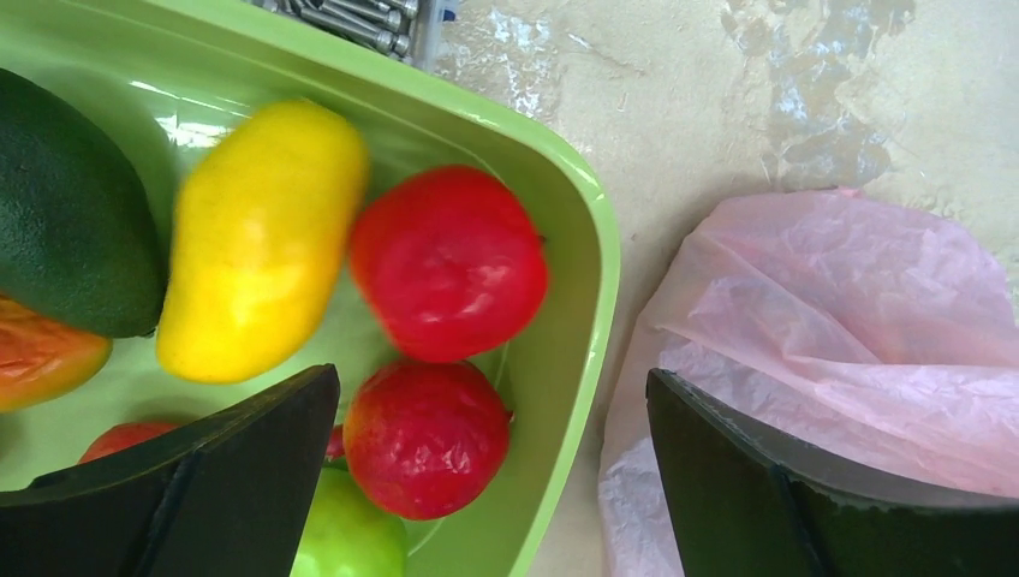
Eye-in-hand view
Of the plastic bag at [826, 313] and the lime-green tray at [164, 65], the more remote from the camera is the plastic bag.
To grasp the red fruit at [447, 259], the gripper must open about 6.5 cm.
